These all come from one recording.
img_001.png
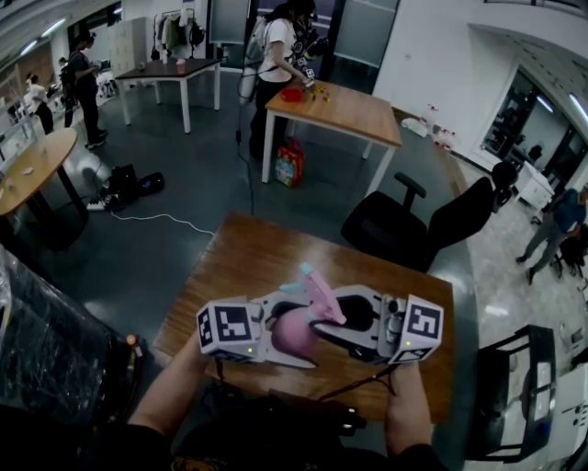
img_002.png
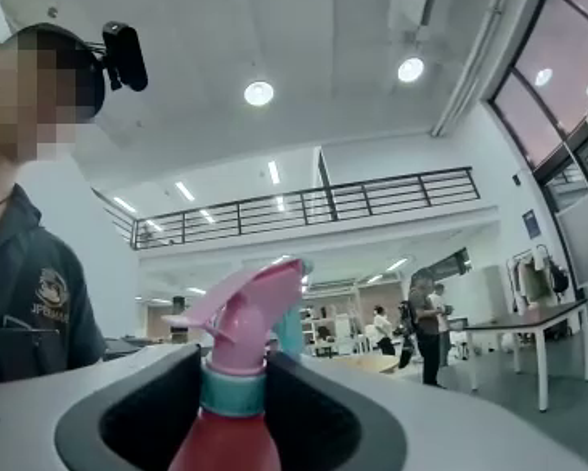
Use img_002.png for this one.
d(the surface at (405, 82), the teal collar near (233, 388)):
4.95 m
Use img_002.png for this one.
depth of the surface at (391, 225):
3.77 m
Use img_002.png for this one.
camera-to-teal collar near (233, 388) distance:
0.09 m
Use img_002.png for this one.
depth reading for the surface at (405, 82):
3.74 m
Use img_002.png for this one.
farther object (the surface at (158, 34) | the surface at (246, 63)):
the surface at (246, 63)
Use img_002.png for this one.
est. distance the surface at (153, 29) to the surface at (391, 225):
4.47 m
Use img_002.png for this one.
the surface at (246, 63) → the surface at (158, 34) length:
1.34 m
